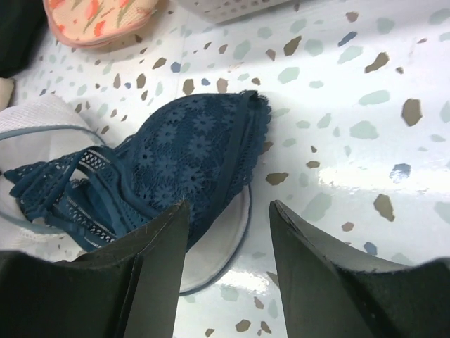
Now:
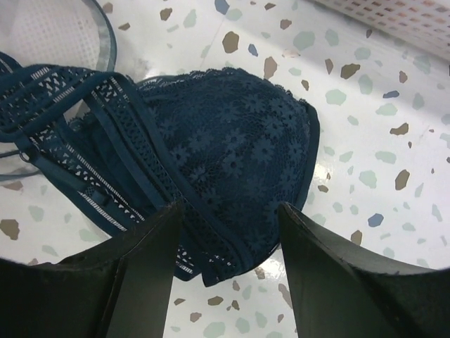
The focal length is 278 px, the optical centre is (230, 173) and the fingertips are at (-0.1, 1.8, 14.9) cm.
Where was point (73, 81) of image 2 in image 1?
[67, 162]
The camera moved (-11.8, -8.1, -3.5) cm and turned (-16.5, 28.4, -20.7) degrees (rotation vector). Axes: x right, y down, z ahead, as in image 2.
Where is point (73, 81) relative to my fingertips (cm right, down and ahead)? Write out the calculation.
Match in image 1: (67, 162)
Lens distortion: small
With the camera's turn undone = (67, 162) rotated by (16.5, -28.4, 20.7) degrees = (-222, -109)
Parallax in x = -222 - 73 = -295 px
Pixels from centre = -222 - 230 = -452 px
Depth = (focal length × move right - pixels from centre × move ahead) / parallax = (278 × (-11.8) - (-452) × (-3.5)) / (-295) = (-3280.4 - 1582) / (-295) = -4862.4 / (-295) = 16.5 cm
Right of the camera ≈ -9.5 cm
Down from the camera ≈ -5.5 cm
Offset = (right, down, depth) - fingertips = (-9.5, -5.5, 16.5) - (-0.1, 1.8, 14.9) = (-9.4, -7.3, 1.6) cm
Between the fingers? no
